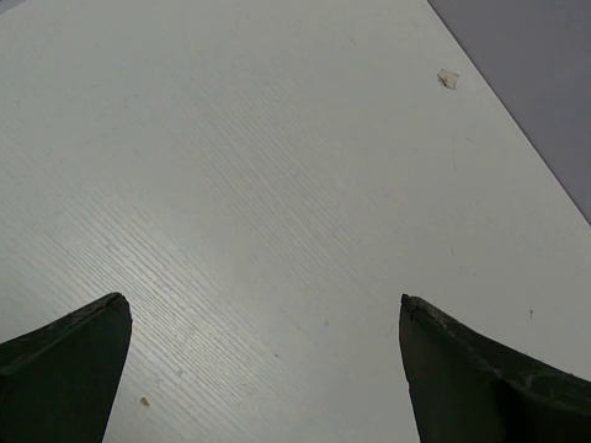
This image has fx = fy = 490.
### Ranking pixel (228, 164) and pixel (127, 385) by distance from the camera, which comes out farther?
Pixel (228, 164)

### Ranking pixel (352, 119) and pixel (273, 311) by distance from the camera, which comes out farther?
Pixel (352, 119)

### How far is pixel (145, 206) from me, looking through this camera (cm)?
33.7 cm

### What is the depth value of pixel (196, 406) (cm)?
32.2 cm

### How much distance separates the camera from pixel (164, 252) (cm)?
33.6 cm

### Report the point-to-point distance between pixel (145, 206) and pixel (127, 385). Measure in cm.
12.2 cm

